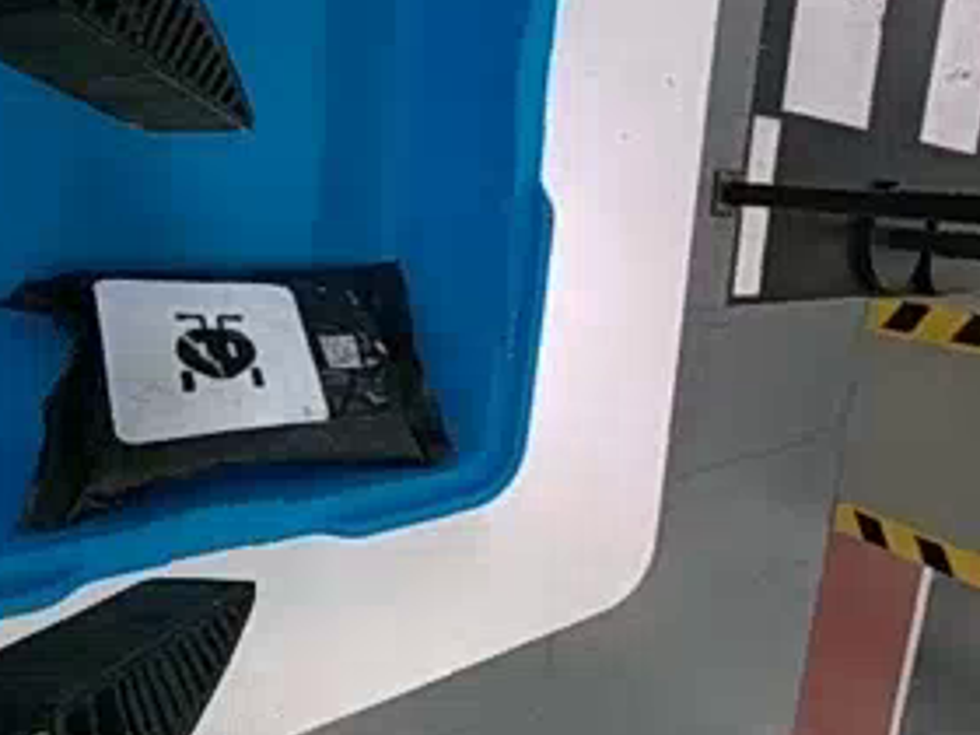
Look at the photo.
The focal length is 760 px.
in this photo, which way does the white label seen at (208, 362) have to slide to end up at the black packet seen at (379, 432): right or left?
right

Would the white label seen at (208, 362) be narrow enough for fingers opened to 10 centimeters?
yes

